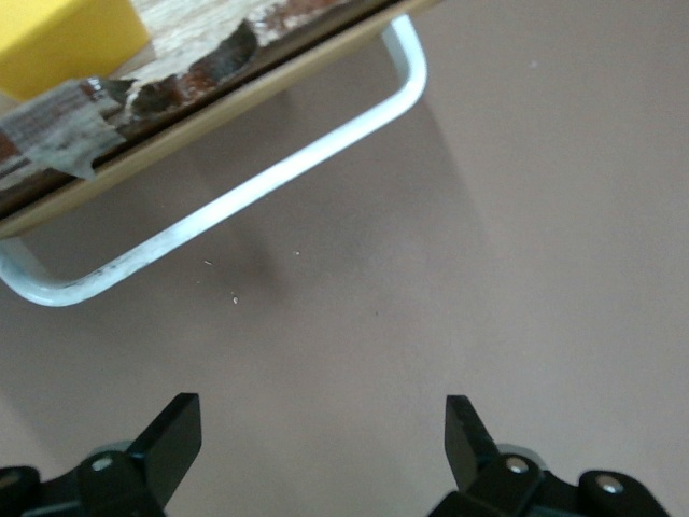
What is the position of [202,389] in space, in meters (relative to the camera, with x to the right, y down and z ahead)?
(-0.103, 0.090, 0.296)

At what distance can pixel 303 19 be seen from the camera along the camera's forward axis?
0.374 ft

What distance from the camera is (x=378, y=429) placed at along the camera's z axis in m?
0.33

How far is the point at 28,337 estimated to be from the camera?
10.59 inches

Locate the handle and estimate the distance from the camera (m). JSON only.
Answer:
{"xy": [215, 206], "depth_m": 0.149}

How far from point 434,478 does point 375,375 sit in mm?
106

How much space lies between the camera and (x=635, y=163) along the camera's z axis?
35.8 cm

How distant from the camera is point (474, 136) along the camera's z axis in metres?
0.32

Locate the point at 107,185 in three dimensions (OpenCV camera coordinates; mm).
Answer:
(-83, -27, 144)

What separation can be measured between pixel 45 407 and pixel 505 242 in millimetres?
353

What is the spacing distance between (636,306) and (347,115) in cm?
30.6

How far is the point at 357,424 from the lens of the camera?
324 millimetres

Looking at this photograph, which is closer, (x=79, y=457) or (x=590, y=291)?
(x=79, y=457)

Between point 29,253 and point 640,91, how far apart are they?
1.582 ft

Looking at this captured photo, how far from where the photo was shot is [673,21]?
35.3 cm

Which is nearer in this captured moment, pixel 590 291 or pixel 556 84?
pixel 556 84

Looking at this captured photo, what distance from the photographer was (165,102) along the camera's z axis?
0.386ft

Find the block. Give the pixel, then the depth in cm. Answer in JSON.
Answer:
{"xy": [66, 39], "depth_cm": 12.5}

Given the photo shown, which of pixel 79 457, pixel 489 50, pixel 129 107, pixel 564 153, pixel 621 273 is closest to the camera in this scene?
pixel 129 107
